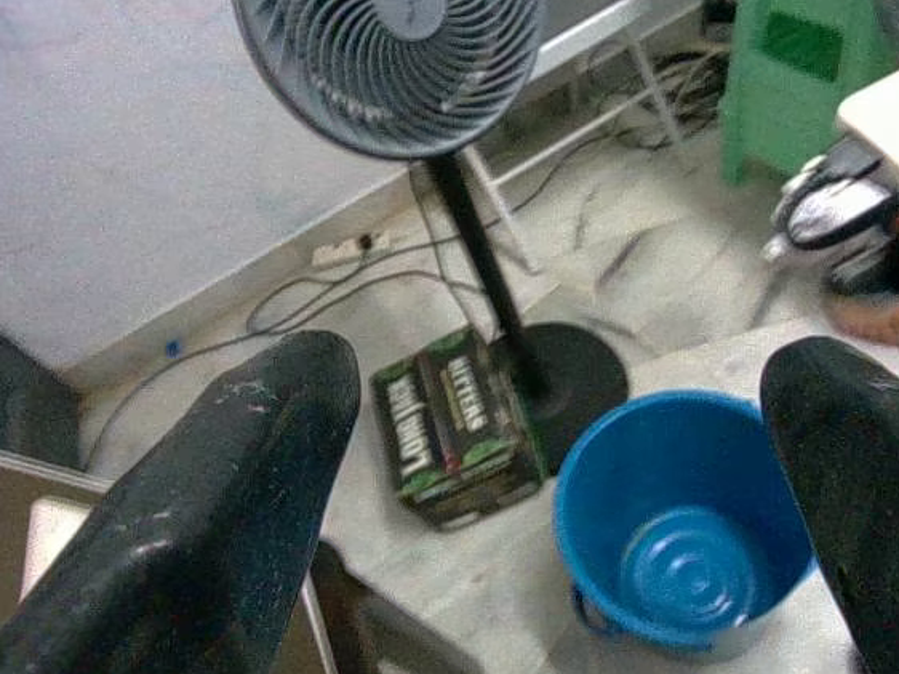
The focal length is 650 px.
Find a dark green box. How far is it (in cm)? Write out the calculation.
Location: (448, 425)
Edges: (415, 355), (488, 512)
Size in pixels = √((488 − 415)² + (512 − 355)²) = 173 px
Physical size ≈ 25.4 cm
Depth = focal length × physical size / size in pixels = 650 × 25.4 / 173 = 95.4 cm
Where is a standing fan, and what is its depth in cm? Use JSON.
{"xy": [391, 37], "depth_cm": 52.8}
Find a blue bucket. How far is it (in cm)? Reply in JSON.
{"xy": [685, 521], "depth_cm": 88.1}
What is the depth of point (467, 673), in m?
0.77
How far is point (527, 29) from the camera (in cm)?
56.7
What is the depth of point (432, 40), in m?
0.54
